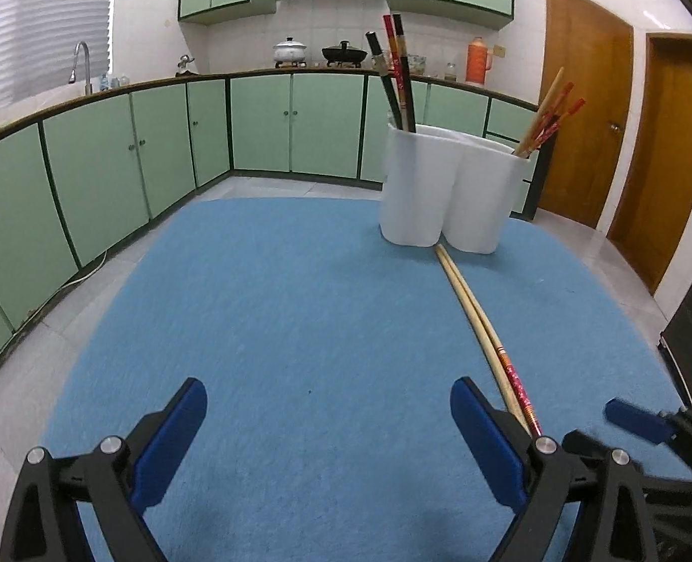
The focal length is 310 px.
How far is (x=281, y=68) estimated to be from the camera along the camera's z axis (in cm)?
158.8

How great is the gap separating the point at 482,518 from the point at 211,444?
0.150 meters

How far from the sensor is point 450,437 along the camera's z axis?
0.153 meters

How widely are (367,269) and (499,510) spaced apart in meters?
0.223

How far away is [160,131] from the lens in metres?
1.253

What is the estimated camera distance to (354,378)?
0.185 m

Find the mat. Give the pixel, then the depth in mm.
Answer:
[277,296], 243 mm

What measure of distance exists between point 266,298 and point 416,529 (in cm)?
19.3

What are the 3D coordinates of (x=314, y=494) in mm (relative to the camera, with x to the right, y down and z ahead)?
(-14, 103, 123)

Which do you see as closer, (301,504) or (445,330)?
(301,504)

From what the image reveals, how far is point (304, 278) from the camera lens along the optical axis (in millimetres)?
265

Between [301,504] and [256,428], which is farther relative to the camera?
[256,428]

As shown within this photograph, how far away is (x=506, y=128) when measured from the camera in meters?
1.494

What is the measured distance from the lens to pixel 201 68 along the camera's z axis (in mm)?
1969

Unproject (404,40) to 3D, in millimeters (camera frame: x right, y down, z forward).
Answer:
(50, -197, 192)

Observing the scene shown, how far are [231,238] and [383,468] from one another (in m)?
0.268

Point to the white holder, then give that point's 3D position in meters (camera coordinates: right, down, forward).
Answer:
(448,190), at (0.102, -0.091, 0.288)

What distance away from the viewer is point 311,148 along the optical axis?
1.883 metres
